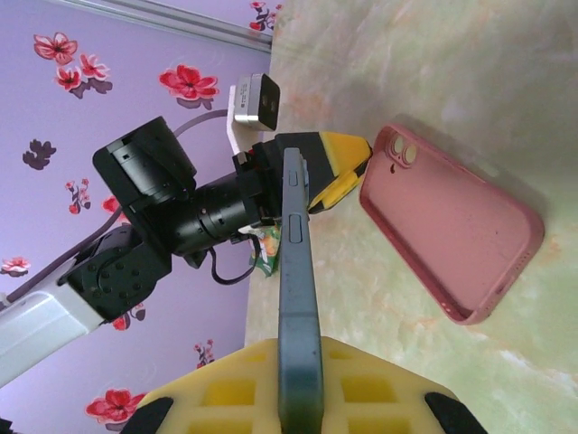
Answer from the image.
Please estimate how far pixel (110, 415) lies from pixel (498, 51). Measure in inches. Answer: 33.6 inches
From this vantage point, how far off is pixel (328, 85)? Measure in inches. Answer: 16.2 inches
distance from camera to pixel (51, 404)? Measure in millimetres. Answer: 661 millimetres
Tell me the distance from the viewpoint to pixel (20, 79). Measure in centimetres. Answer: 62.9 centimetres
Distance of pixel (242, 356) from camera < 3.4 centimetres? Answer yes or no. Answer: no
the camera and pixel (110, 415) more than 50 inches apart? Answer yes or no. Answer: no
